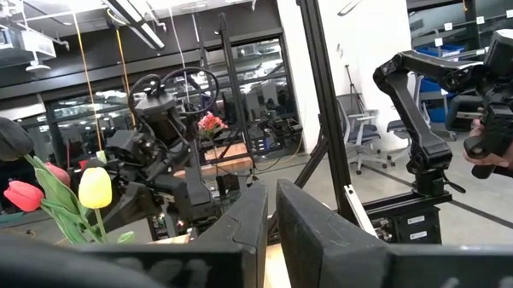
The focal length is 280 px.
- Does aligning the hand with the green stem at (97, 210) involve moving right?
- No.
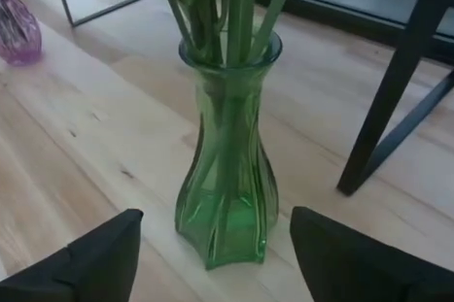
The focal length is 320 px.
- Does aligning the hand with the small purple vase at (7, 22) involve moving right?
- No.
